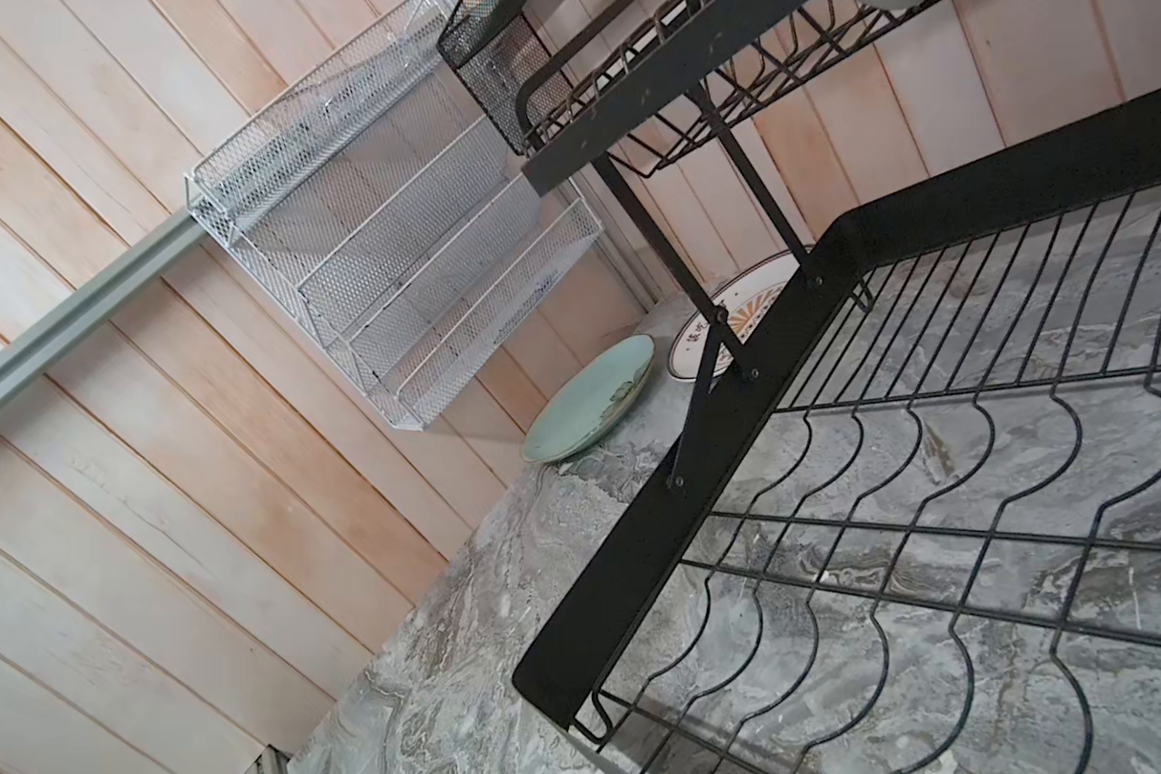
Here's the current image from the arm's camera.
Prompt: Edge to edge, how wide is the dish rack at pixel (444,283)? Round it.
Response: approx. 29 cm

Prompt: How much distance separates the camera from the dish rack at pixel (444,283)? Round it.
Response: approx. 70 cm

